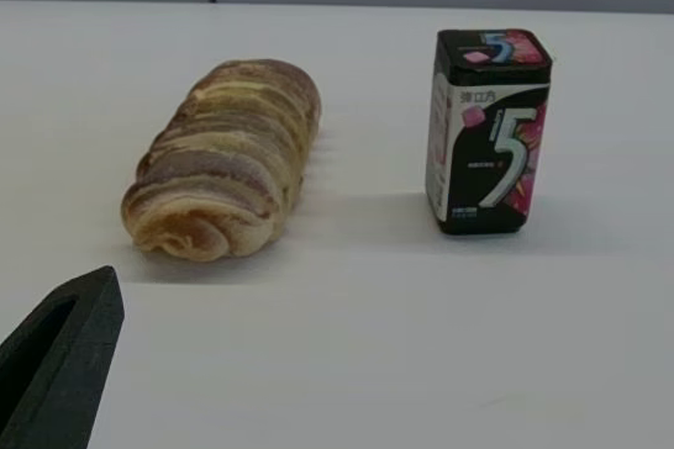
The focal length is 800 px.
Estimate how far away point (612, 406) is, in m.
0.282
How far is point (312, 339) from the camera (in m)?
0.307
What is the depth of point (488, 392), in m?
0.287
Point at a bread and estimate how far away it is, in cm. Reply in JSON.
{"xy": [219, 175], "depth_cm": 32.0}
